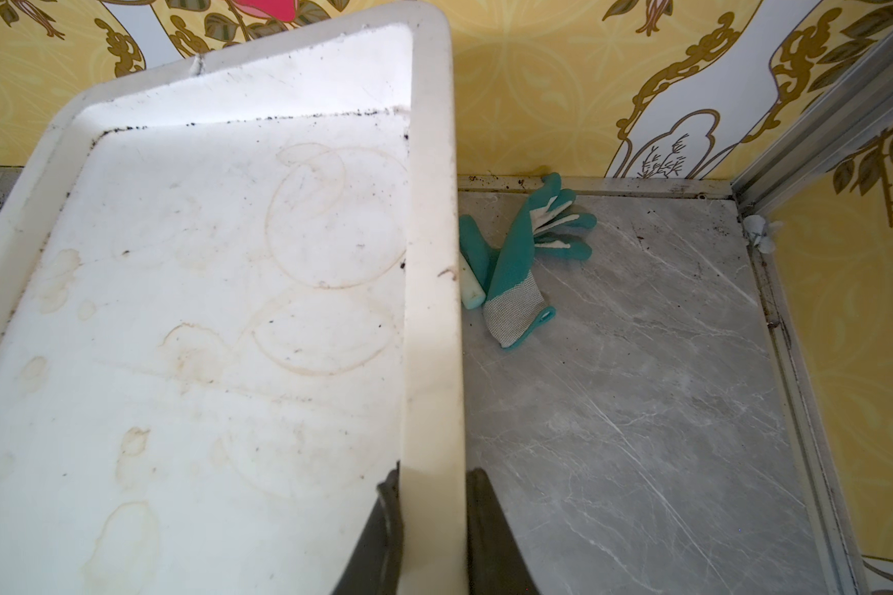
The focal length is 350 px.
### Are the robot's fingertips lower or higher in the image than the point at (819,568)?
Higher.

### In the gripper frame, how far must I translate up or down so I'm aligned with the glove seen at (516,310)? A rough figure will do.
Down by 0.09 meters.

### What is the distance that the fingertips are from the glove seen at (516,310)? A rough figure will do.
0.29 meters.

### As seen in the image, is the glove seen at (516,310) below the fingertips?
No.

